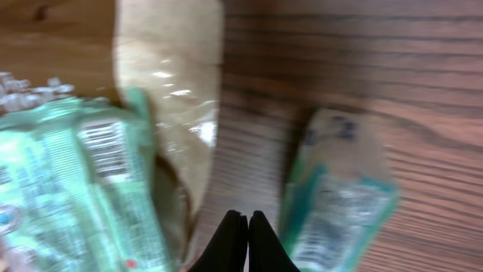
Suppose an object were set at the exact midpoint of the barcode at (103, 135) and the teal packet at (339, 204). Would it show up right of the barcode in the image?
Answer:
Yes
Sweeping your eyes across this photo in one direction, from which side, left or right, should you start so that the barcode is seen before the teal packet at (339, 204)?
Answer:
Left
